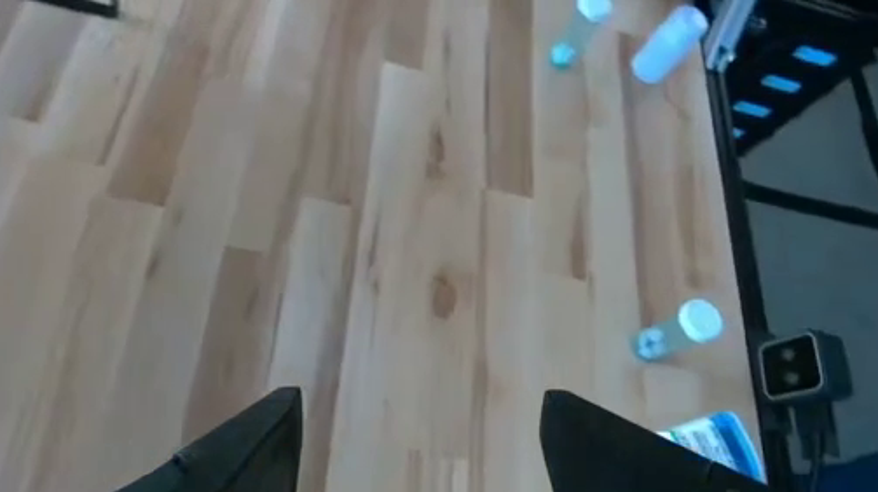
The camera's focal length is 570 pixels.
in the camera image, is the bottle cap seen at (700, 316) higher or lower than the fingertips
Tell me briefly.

The bottle cap seen at (700, 316) is higher in the camera image.

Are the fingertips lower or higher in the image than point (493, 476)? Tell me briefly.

In the image, the fingertips appear higher than point (493, 476).

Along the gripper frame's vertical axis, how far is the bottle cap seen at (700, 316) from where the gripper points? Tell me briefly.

It's 6.8 cm down in the gripper's frame.

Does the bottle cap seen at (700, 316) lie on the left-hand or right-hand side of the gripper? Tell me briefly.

From what I can see, right.

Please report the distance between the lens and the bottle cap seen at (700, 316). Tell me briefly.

It's roughly 36.4 cm from the lens.

